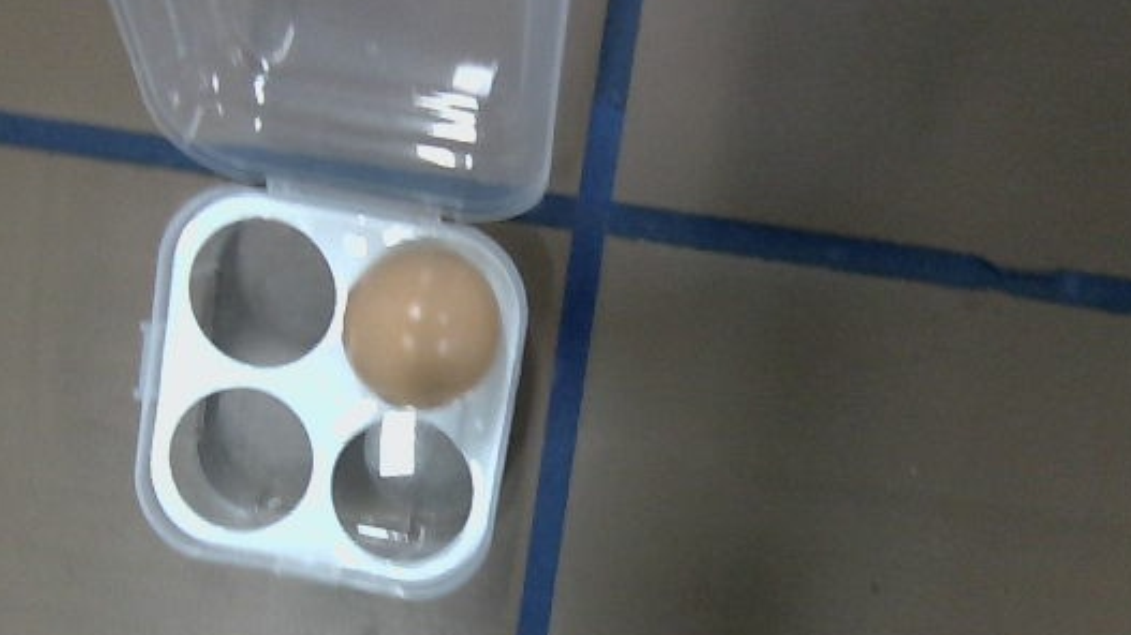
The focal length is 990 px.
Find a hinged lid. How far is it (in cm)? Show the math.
Position in the image: (331, 33)
Edges: (129, 49), (561, 49)
Size in the image = 561 - 129 = 432 px
Actual size ≈ 12.7 cm
Depth = focal length · actual size / size in the image = 990 · 12.7 / 432 = 29.1 cm
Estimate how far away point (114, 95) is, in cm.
29.8
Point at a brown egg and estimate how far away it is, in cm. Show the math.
Position in the image: (423, 322)
Edges: (366, 383), (478, 271)
Size in the image = √((478 - 366)² + (383 - 271)²) = 158 px
Actual size ≈ 4.0 cm
Depth = focal length · actual size / size in the image = 990 · 4.0 / 158 = 25.1 cm
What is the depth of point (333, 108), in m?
0.293
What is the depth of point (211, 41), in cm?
29.2
